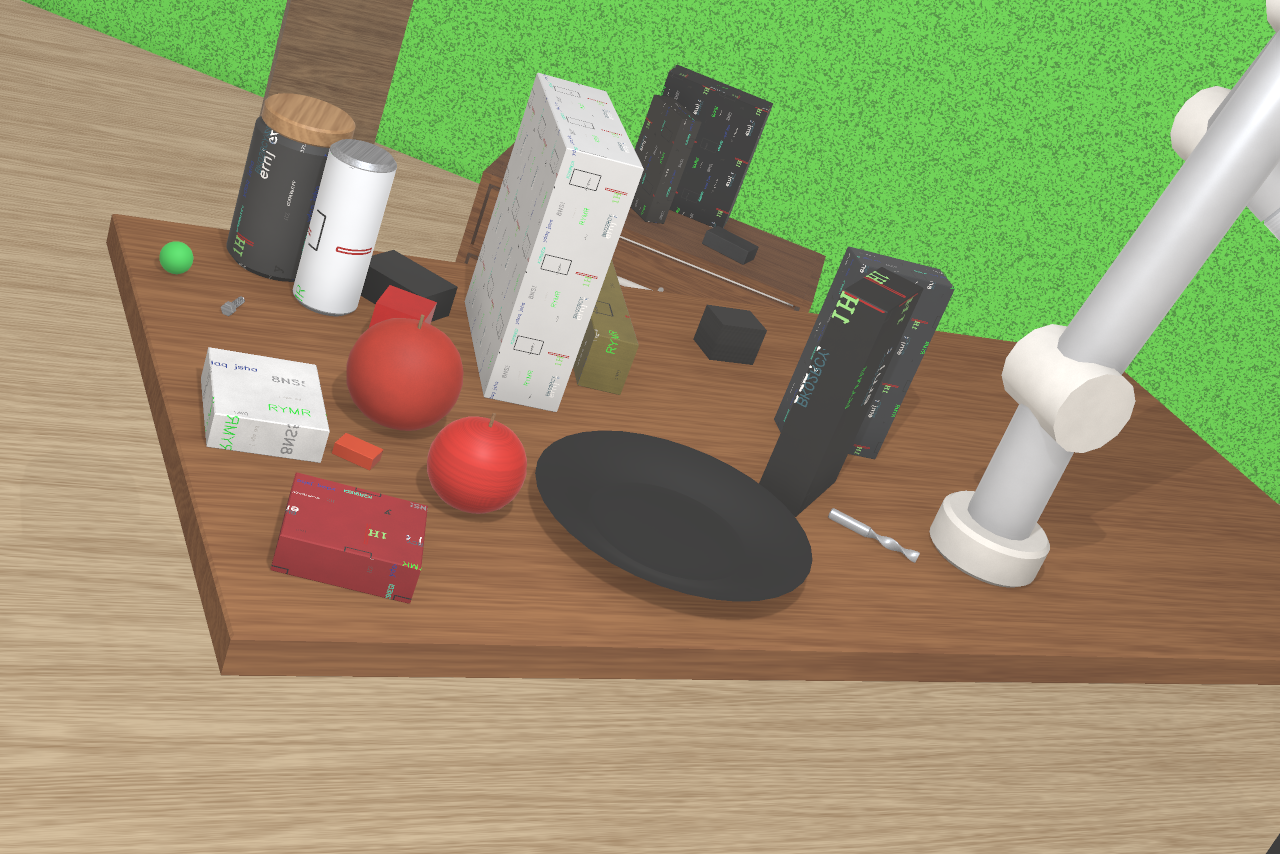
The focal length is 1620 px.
The depth gap between point column 331, row 335 and the farther point column 1244, row 457 is 2.88 metres.
In camera coordinates, the box located at column 839, row 387 has a depth of 1.22 metres.
The range from the camera to the bolt located at column 232, row 306 is 1.24 metres.
For point column 619, row 739 versus point column 797, row 342, closer to the camera is point column 797, row 342.
The distance between the lens and point column 897, row 426 is 1.49 metres.
The camera depth at point column 604, row 162 is 1.19 metres.
Measured from the camera, point column 1018, row 437 is 1.25 metres away.
